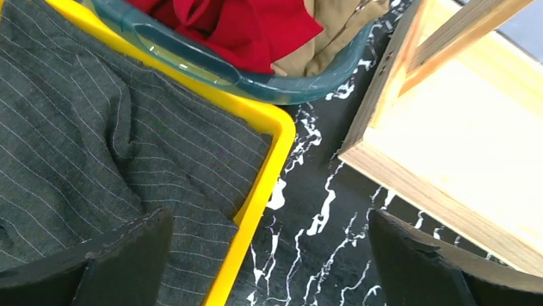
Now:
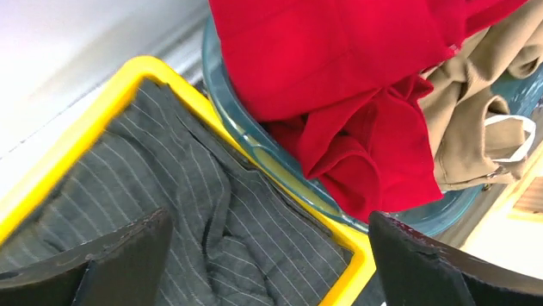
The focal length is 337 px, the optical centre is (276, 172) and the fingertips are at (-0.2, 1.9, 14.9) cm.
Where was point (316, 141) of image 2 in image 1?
out of view
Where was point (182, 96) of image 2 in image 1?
[55, 4]
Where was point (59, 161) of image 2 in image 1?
out of view
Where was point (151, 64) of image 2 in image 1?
out of view
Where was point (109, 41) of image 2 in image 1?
out of view
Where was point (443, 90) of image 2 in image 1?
out of view
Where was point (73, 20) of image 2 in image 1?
out of view
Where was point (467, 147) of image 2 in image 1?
out of view
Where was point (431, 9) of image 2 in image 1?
out of view
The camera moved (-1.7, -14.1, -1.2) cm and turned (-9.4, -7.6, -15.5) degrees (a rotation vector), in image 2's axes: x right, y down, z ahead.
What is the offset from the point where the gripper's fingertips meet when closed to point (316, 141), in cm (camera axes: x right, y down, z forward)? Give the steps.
Same point in image 1: out of view, so can't triangulate
Depth ≈ 20.7 cm
Right of the camera = (x − centre x) × depth / focal length = (316 − 276) × 20.7 / 337 = 2.5 cm
Down from the camera = (y − centre y) × depth / focal length = (141 − 172) × 20.7 / 337 = -1.9 cm
Offset = (right, down, depth) − fingertips = (2.5, -1.9, 20.7) − (-0.2, 1.9, 14.9) = (2.7, -3.8, 5.8) cm
Would closing now pinch that exact spot? no
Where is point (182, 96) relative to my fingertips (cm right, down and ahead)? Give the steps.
Same point in image 1: (55, 4)
Lens distortion: small
With the camera's turn undone = (55, 4) rotated by (9.4, 7.6, 15.5) degrees = (154, -108)
Shift in y = -108 − 96 = -204 px
Pixels from centre = -108 − 172 = -280 px
Depth = (focal length × move down − pixels from centre × move ahead) / shift = (337 × (-14.1) − (-280) × (-1.2)) / (-204) = (-4751.7 − 336) / (-204) = -5087.7 / (-204) = 24.9 cm
Right of the camera = (x − centre x) × depth / focal length = (182 − 276) × 24.9 / 337 = -6.9 cm
Down from the camera = (y − centre y) × depth / focal length = (96 − 172) × 24.9 / 337 = -5.6 cm
Offset = (right, down, depth) − fingertips = (-6.9, -5.6, 24.9) − (-0.2, 1.9, 14.9) = (-6.7, -7.5, 10.0) cm
Would closing now pinch that exact spot? no
